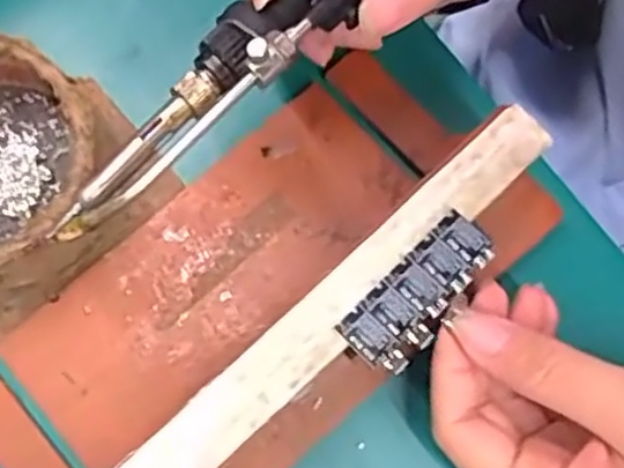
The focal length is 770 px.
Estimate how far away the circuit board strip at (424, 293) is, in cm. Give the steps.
Opposite edges: (484, 232), (359, 356)
True size ≈ 5.5 cm
Size in the image = √((484 - 359)² + (356 - 232)²) = 176 px
Distance from the camera = focal length · true size / size in the image = 770 · 5.5 / 176 = 24.1 cm
